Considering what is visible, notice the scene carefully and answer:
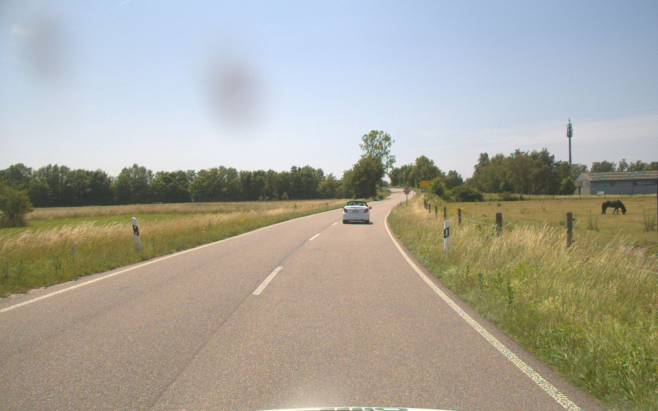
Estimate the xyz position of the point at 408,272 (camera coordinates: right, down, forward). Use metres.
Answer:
(1.60, 1.47, 12.03)

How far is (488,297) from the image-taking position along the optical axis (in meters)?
8.21

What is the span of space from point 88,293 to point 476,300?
20.6 ft

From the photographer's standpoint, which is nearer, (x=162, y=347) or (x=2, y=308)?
(x=162, y=347)

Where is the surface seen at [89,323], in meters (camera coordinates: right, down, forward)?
(-3.05, 1.45, 6.90)

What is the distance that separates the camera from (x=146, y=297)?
347 inches

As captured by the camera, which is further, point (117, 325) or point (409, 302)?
point (409, 302)

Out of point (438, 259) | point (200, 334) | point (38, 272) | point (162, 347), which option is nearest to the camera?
point (162, 347)

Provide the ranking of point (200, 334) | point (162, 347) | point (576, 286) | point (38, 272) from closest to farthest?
point (162, 347), point (200, 334), point (576, 286), point (38, 272)

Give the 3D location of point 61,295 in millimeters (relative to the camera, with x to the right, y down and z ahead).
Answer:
(-4350, 1412, 8811)

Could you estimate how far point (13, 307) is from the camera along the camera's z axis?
783 cm

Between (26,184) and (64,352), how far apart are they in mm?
56332

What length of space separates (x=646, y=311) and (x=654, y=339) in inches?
45.8

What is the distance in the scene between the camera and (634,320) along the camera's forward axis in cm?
647

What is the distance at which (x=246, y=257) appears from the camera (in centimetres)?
1478

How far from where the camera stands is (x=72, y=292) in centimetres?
911

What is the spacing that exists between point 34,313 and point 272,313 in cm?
320

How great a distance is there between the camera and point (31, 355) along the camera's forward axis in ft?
18.0

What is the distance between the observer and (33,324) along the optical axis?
268 inches

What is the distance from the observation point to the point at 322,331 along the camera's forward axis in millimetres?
6603

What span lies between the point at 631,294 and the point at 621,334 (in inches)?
92.2

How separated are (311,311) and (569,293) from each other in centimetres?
392

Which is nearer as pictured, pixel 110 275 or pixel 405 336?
pixel 405 336
